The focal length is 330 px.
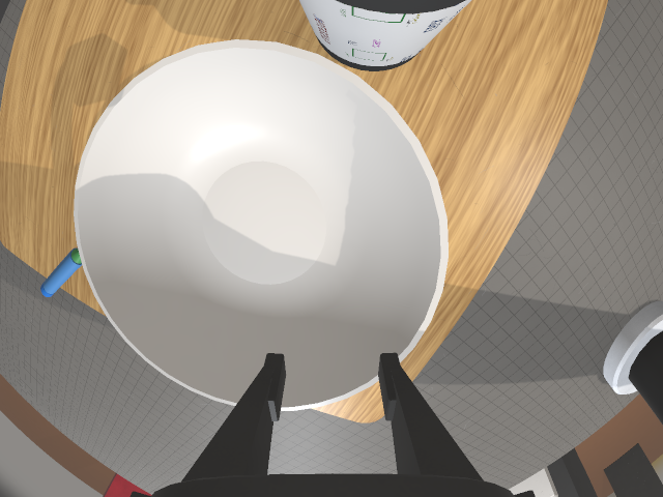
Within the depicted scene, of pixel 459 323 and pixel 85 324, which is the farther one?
pixel 85 324

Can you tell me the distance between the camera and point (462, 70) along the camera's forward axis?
13.4 centimetres

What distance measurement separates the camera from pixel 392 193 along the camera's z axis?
13.3 centimetres

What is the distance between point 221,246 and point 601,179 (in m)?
0.229

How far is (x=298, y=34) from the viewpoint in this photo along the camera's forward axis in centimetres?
13.3

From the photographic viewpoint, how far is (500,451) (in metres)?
0.241

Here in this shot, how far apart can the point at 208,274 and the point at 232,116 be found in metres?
0.090

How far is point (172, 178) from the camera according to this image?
0.152 meters

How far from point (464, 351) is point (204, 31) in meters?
0.244

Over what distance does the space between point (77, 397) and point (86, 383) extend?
0.048 meters

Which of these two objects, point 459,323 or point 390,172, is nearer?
point 390,172

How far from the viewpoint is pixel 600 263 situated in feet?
0.543

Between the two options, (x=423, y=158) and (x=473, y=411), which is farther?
(x=473, y=411)

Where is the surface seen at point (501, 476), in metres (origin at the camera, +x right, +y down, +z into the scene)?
(0.187, 0.251, 0.261)

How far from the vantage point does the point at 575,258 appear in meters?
0.166

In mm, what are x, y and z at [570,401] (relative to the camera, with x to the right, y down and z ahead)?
(214, 137, 214)

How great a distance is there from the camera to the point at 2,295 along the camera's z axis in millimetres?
218

